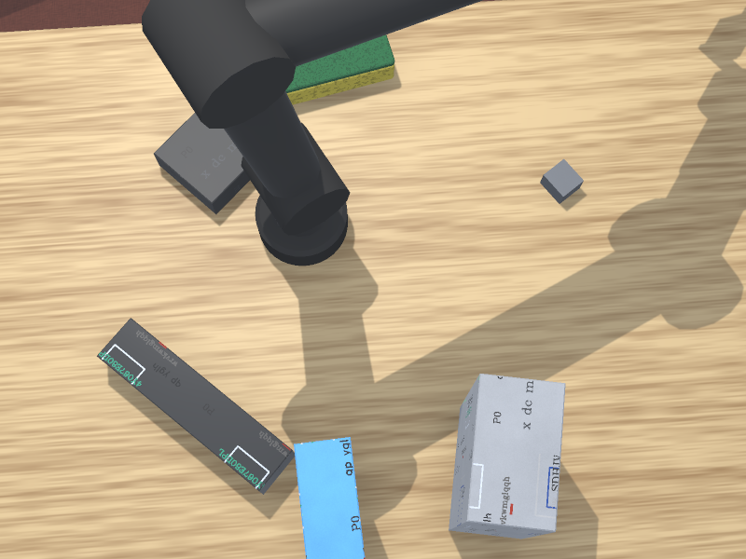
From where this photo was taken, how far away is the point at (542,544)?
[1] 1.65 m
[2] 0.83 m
2
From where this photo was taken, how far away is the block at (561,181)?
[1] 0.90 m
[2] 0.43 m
1
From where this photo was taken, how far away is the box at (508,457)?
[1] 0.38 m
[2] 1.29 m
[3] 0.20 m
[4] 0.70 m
4
